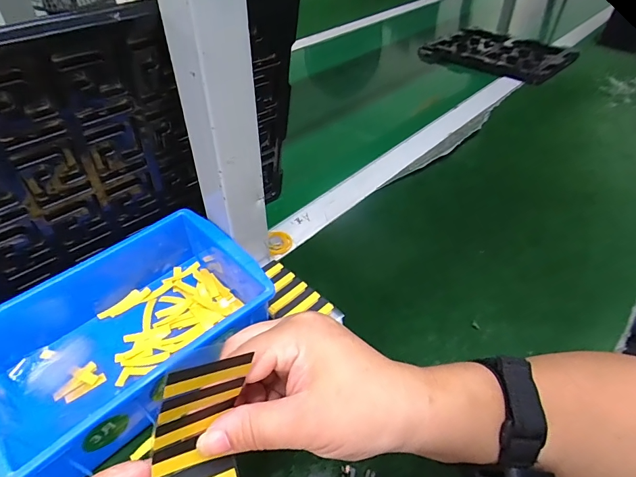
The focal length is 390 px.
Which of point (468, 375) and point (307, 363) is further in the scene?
point (468, 375)

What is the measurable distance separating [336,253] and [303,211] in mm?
84

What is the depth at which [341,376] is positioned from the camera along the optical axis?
18.2 centimetres

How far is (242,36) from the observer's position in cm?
25.3

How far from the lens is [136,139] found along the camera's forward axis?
0.997 feet

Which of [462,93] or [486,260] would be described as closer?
[486,260]

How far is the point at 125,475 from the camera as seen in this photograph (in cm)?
17.3

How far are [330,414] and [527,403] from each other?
112mm

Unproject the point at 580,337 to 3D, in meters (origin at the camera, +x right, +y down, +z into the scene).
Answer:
(0.237, 0.089, 0.353)

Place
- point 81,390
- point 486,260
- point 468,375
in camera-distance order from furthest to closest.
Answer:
point 486,260, point 81,390, point 468,375

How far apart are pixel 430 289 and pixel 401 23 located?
4.289 ft

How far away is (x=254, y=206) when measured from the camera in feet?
1.133

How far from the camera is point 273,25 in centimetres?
32.3

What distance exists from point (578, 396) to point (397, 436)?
0.396ft

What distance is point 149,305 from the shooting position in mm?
354

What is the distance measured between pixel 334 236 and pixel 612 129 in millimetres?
488

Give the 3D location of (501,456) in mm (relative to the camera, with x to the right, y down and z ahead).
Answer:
(96, 114, 204)

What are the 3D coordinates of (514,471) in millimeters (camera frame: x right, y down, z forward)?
(99, 117, 197)

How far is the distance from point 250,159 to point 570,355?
0.867 feet

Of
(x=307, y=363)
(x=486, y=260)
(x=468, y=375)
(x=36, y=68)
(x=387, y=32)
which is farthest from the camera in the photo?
(x=387, y=32)

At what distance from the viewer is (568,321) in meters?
0.364

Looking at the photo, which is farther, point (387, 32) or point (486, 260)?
point (387, 32)

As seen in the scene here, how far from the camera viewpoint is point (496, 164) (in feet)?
1.717
